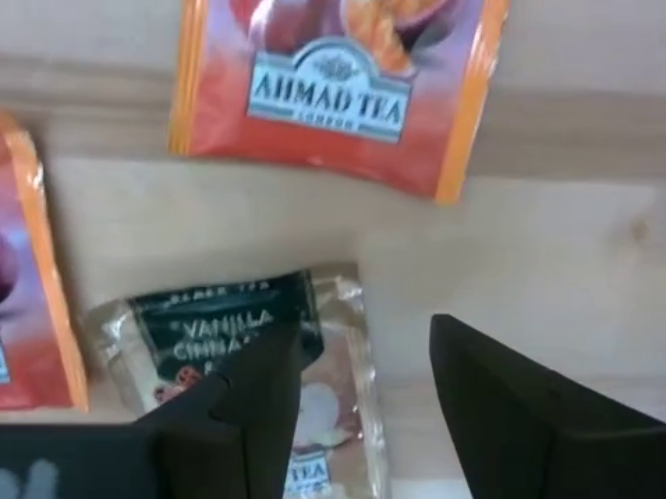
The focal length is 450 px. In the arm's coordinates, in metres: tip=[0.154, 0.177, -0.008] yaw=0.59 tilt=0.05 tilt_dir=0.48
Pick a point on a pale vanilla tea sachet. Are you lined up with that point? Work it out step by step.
Pale vanilla tea sachet: pixel (340, 363)
Going straight down, the gripper lands at: (366, 319)
Offset right in the picture ≈ -0.006 m
Offset up in the picture ≈ -0.012 m
Picture right, in the arm's axes = (cos(yaw), sin(yaw)) = (cos(0.59), sin(0.59)) = (0.831, 0.556)
Picture up, in the arm's axes = (-sin(yaw), cos(yaw)) = (-0.556, 0.831)
Move = offset right · picture right + offset up · picture up = -0.006 · (0.831, 0.556) + (-0.012) · (-0.556, 0.831) = (0.002, -0.013) m
Goal = tip + move = (0.154, 0.177) + (0.002, -0.013) = (0.156, 0.164) m
Distance to move = √(0.002² + (-0.013)²) = 0.013 m
Lined up (within 0.02 m)? 0.013 < 0.02, so yes
